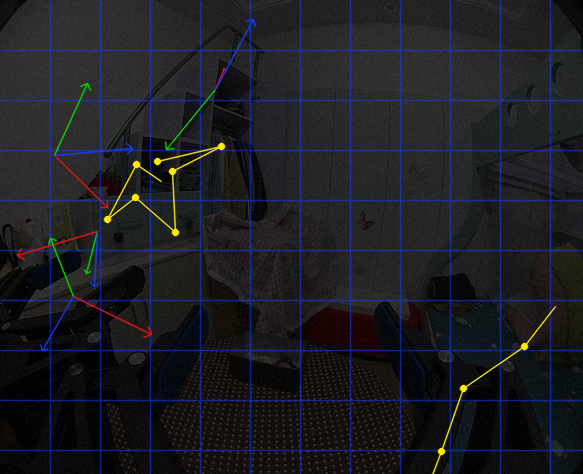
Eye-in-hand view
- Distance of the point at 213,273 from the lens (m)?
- 1.21 m
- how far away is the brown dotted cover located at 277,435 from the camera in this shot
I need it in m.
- 0.30 m
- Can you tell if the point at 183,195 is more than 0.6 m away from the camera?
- yes
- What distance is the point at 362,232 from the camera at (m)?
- 1.67 m
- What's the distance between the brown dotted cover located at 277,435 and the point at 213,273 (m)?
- 1.00 m
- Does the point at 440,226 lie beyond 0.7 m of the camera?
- yes
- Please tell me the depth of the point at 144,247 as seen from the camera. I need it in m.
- 1.01 m
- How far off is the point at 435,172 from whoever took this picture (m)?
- 1.40 m
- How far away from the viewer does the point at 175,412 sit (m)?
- 0.31 m
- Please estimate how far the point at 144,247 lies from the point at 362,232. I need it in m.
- 1.38 m
